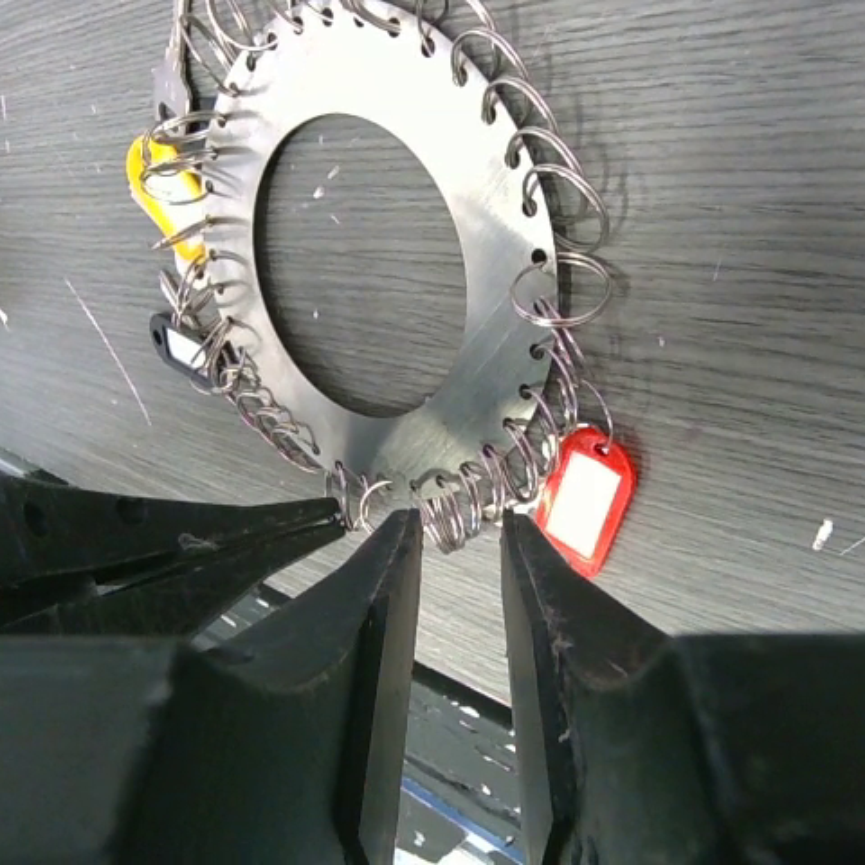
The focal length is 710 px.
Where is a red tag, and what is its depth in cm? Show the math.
Location: (586, 507)
Opposite edges: (547, 483), (623, 516)
Size in pixels = sqrt((623 - 547)**2 + (516 - 483)**2) = 83 px
Actual size ~ 2.2 cm
Distance from the camera = focal length * actual size / size in pixels = 710 * 2.2 / 83 = 18.8 cm
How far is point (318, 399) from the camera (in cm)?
23.5
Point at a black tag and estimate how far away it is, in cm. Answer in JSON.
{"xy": [182, 345], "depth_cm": 27.6}
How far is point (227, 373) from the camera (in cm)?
26.5
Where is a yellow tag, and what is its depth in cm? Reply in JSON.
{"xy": [157, 181], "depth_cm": 24.0}
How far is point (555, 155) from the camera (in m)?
0.158
